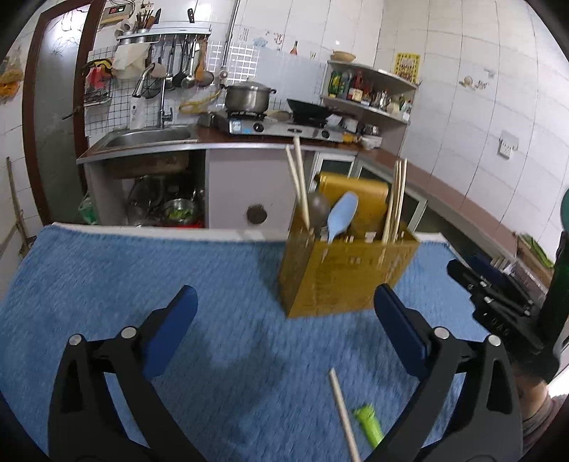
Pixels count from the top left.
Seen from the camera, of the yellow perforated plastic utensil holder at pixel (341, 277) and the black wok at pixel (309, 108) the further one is the black wok.
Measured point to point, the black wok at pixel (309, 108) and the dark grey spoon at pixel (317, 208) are 115.3 cm apart.
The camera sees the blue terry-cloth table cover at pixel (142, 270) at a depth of 27.2 cm.
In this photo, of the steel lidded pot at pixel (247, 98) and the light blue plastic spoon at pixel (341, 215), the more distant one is the steel lidded pot.
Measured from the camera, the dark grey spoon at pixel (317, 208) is 25.0 cm away.
